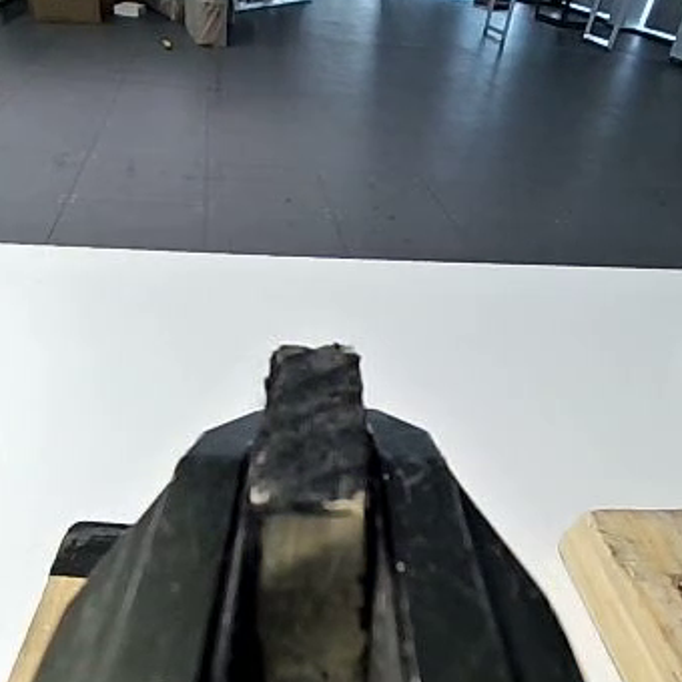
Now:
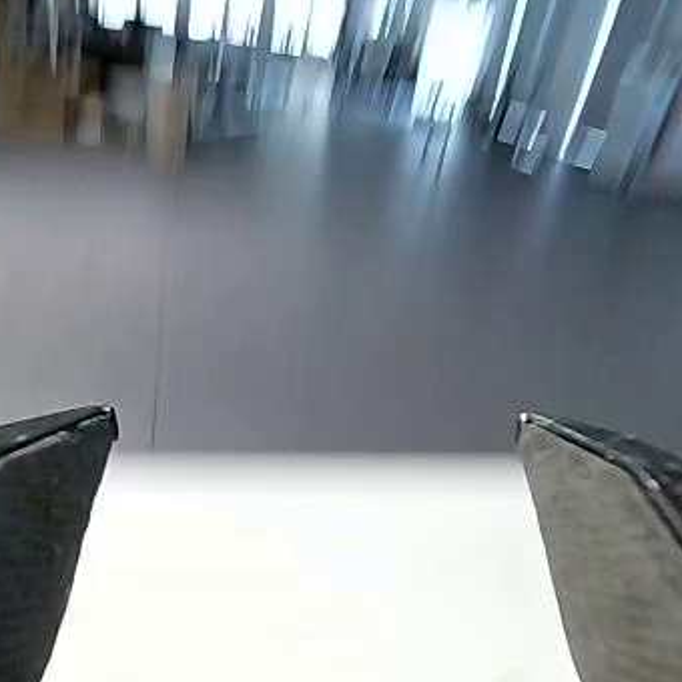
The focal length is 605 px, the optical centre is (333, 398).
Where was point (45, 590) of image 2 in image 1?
on the gripper
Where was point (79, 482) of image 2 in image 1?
on the gripper
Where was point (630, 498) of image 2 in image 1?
on the gripper
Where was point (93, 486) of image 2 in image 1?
on the gripper
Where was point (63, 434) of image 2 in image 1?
on the gripper
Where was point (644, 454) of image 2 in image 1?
on the gripper
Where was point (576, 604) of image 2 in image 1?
on the gripper
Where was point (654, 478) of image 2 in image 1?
on the gripper
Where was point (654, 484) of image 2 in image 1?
on the gripper
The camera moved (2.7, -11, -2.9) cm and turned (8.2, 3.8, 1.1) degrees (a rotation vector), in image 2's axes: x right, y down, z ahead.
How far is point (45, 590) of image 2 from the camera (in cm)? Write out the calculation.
Match in image 1: it moves with the camera, so can't triangulate
Depth ≈ 8.1 cm
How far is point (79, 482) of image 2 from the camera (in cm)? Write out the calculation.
Match in image 1: it moves with the camera, so can't triangulate
Depth ≈ 9.0 cm
